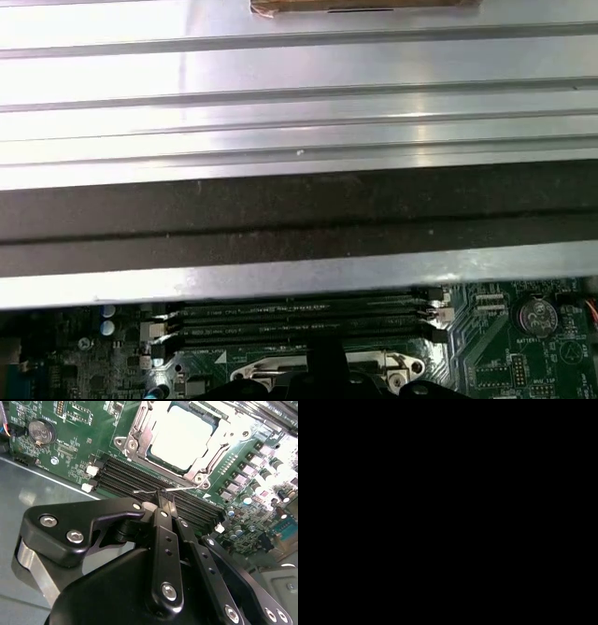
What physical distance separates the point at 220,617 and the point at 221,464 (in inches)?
5.67

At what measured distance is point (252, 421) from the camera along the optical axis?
147 millimetres

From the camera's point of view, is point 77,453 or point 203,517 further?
point 203,517

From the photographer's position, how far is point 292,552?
195 mm

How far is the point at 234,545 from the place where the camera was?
236 millimetres

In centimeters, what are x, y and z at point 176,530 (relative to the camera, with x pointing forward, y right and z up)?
(11.9, 1.8, -1.2)

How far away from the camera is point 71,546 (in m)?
0.067

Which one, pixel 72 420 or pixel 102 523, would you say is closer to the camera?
pixel 102 523

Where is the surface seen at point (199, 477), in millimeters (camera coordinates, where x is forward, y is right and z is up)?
(175, 49, 32)

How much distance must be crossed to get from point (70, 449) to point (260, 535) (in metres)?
0.233

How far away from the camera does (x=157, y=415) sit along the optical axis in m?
0.145

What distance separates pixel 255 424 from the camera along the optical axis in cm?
14.9

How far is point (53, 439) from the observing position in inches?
6.59

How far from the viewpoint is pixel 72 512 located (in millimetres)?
82

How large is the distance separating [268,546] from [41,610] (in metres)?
0.223

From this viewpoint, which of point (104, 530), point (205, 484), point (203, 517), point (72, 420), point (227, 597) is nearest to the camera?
point (227, 597)

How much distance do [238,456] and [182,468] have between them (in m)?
0.052

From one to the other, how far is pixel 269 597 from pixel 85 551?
0.090 meters

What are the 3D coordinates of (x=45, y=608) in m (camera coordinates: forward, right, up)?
(0.110, -0.062, -0.058)

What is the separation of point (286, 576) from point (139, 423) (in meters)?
0.198

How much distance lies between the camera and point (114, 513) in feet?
0.319

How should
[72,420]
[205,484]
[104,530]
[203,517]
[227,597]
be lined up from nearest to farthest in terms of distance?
[227,597]
[104,530]
[72,420]
[205,484]
[203,517]

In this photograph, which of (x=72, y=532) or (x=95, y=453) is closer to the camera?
(x=72, y=532)
